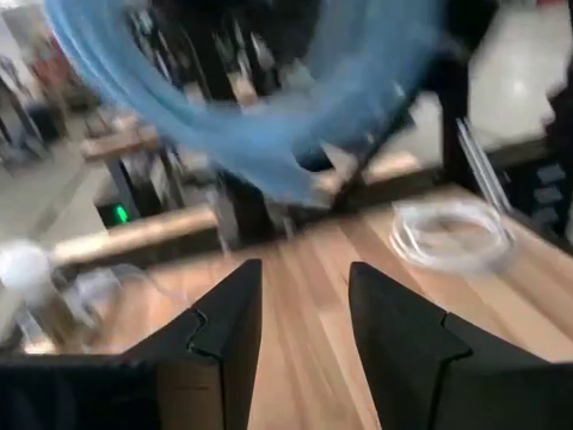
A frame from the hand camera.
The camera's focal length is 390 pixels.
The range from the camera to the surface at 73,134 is 5485 millimeters.
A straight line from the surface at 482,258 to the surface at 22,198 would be 5010 millimeters long.
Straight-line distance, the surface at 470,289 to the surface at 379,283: 451 millimeters.
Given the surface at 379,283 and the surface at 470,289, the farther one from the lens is the surface at 470,289.
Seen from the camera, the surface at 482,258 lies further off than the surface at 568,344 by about 127 millimeters.
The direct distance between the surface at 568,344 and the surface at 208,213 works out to 616 millimeters.
